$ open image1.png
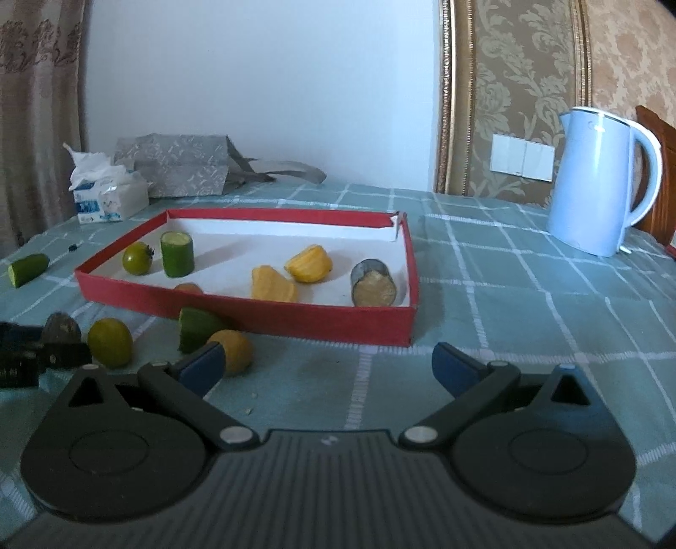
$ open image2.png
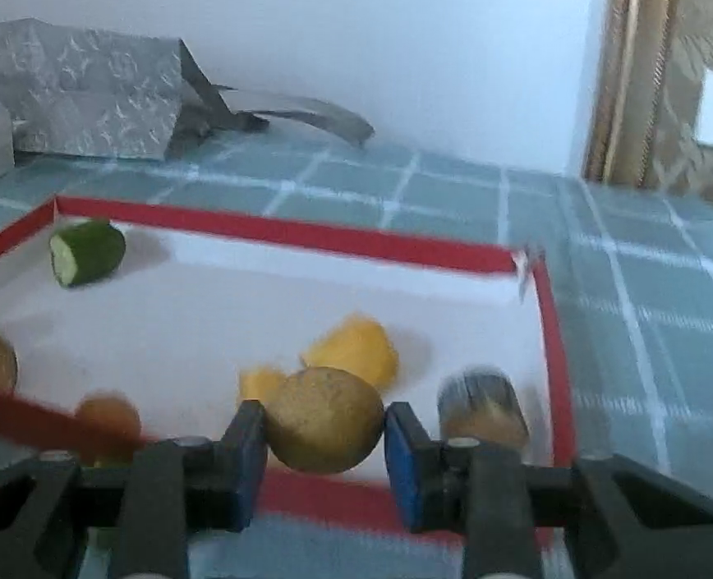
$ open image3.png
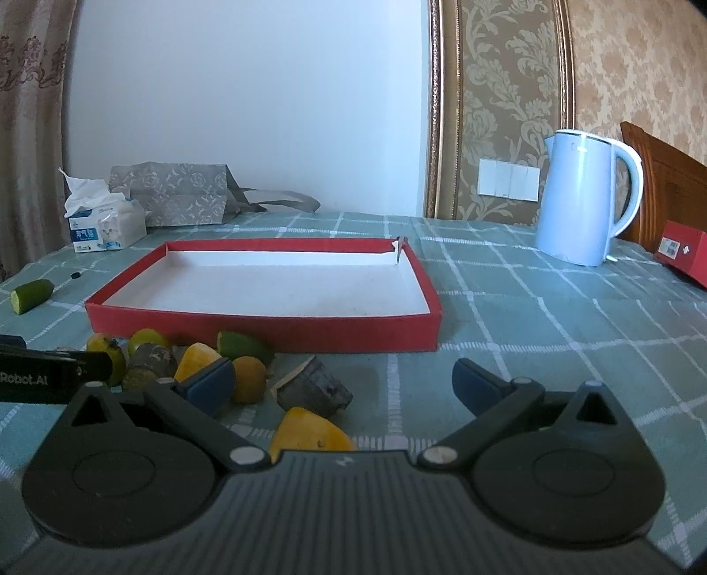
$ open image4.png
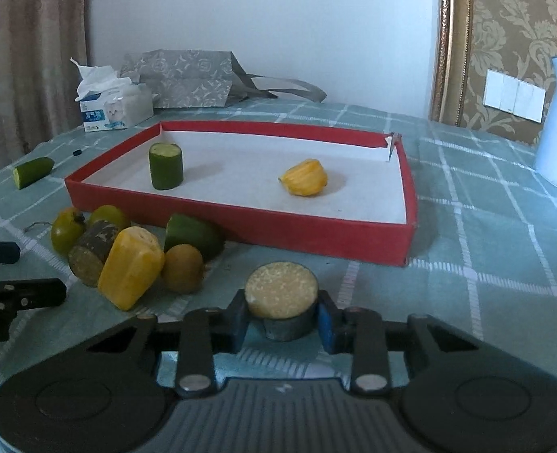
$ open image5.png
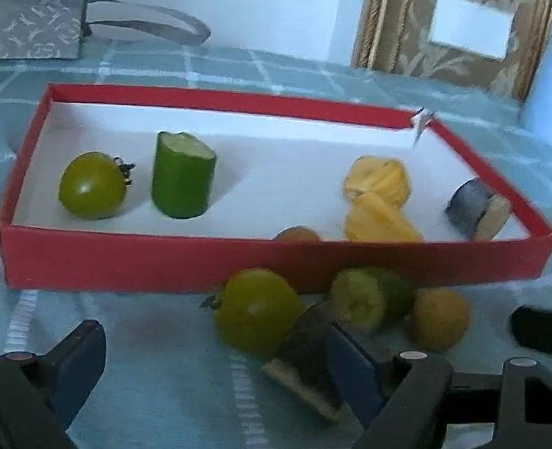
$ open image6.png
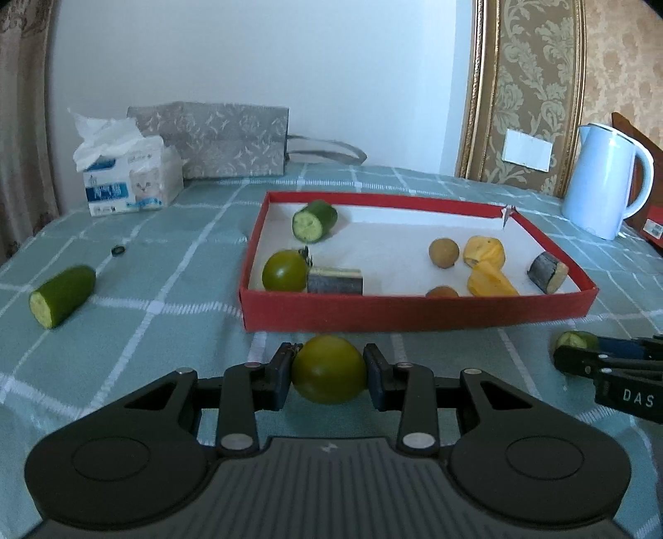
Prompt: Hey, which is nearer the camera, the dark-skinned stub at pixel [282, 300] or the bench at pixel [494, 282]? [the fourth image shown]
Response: That's the dark-skinned stub.

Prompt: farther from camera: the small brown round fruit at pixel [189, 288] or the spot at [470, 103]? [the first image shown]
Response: It's the spot at [470, 103].

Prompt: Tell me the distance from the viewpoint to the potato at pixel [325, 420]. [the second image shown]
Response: Somewhere near 13.4 centimeters.

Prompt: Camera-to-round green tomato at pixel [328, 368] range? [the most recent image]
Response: The depth is 12.6 centimeters.

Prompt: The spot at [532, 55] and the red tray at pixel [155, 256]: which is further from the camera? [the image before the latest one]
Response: Looks like the spot at [532, 55].

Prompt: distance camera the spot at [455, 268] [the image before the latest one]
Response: The depth is 26.4 centimeters.

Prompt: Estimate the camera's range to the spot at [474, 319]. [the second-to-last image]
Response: 25.4 centimeters from the camera.

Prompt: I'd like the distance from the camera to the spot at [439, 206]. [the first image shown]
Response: Looks like 53.0 centimeters.

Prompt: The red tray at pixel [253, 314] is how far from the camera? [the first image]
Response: The camera is 21.6 centimeters from the red tray at pixel [253, 314].

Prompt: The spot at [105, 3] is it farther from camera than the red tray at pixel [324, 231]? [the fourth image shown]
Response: Yes

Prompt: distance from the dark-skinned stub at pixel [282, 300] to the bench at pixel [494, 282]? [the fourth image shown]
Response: About 16.8 centimeters, straight-line.

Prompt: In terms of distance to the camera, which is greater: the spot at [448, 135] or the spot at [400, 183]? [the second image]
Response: Looks like the spot at [448, 135].

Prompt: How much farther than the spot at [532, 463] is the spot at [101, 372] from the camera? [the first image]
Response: Around 2.9 centimeters, I think.

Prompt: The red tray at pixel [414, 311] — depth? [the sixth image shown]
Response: Looks like 19.4 centimeters.

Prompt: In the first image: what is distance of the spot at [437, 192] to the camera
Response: Roughly 68.3 centimeters.

